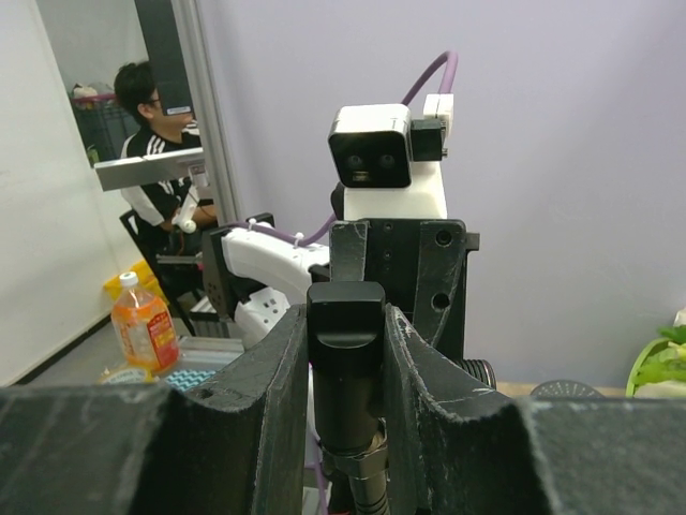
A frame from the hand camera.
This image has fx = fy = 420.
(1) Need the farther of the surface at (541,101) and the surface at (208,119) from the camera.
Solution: The surface at (208,119)
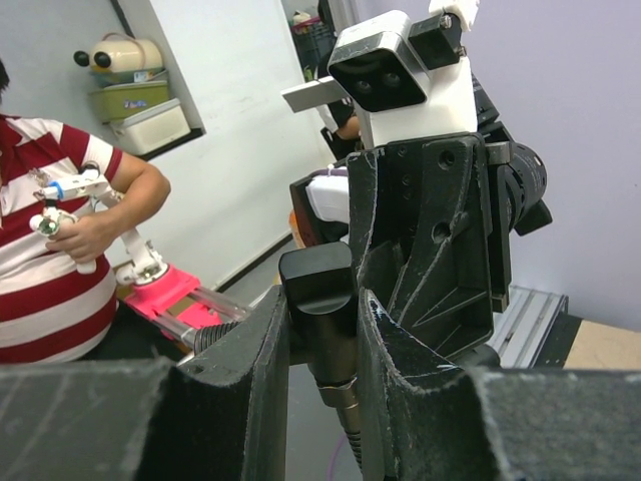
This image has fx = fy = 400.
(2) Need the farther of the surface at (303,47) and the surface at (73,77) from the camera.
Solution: The surface at (303,47)
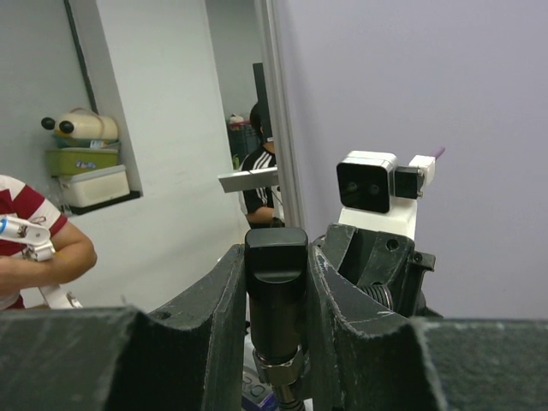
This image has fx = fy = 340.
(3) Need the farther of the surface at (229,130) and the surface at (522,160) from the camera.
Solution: The surface at (229,130)
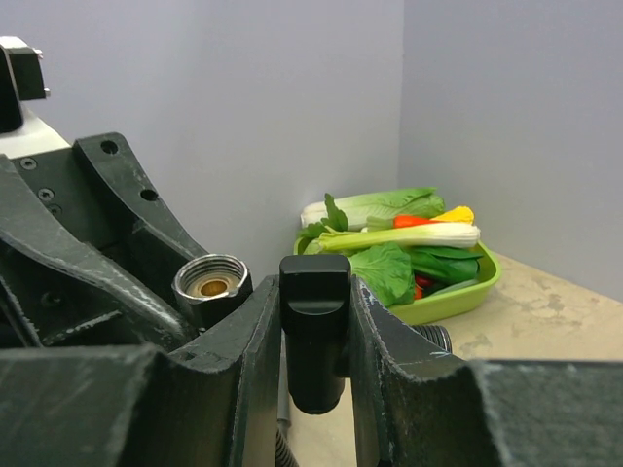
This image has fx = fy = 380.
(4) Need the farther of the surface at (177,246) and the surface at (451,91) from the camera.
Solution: The surface at (451,91)
